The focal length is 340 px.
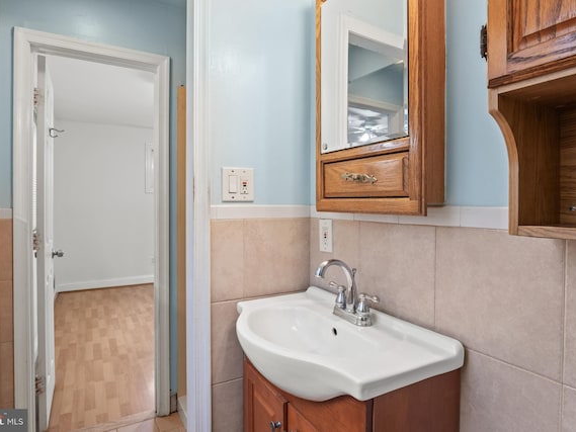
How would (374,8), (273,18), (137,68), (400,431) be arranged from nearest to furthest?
(400,431), (374,8), (273,18), (137,68)

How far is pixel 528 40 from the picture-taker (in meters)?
0.55

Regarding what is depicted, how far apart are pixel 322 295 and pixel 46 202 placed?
1.59 metres

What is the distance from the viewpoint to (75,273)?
4459mm

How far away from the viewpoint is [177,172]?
6.40ft

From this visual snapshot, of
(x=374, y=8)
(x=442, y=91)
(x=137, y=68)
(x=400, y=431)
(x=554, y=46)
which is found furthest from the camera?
(x=137, y=68)

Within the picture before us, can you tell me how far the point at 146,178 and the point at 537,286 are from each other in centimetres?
493

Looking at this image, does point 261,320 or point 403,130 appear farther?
point 261,320

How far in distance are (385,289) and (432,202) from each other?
34 cm

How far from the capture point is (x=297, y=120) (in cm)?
137

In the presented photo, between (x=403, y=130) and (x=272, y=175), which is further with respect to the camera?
(x=272, y=175)

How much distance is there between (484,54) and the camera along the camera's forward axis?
677 mm

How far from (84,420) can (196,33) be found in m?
2.07

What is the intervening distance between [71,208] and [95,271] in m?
0.91

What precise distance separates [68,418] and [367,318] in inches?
74.3

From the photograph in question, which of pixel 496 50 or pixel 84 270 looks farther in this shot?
pixel 84 270

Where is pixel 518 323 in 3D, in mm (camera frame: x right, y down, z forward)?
(495, 231, 735)

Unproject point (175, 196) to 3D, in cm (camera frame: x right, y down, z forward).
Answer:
(-66, -11, 195)

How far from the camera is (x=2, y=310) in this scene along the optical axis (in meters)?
1.51

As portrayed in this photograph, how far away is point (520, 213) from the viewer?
628 mm

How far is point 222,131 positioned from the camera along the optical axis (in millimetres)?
1224

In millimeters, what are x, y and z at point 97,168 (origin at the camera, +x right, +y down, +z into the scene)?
(-2598, -648, 4554)

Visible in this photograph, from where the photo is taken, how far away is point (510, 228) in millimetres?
621
